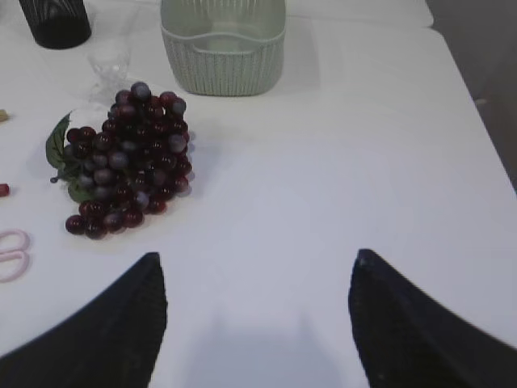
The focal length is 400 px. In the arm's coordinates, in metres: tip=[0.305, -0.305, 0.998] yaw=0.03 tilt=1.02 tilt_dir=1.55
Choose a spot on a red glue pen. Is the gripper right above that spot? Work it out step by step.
Red glue pen: pixel (4, 190)
Where the gripper would land: (227, 375)
Offset right in the image ≈ -0.225 m
Offset up in the image ≈ 0.171 m
Image right, in the arm's axes = (cos(yaw), sin(yaw)) = (cos(0.03), sin(0.03)) = (1.000, 0.030)
Image up, in the arm's axes = (-sin(yaw), cos(yaw)) = (-0.030, 1.000)
Move = offset right × image right + offset up × image up = -0.225 × (1.000, 0.030) + 0.171 × (-0.030, 1.000) = (-0.230, 0.164) m
Target = tip + move = (0.305, -0.305) + (-0.230, 0.164) = (0.075, -0.141) m
Distance to move = √((-0.230)² + 0.164²) = 0.282 m
Lined up (within 0.02 m)? 0.282 ≥ 0.02, so no
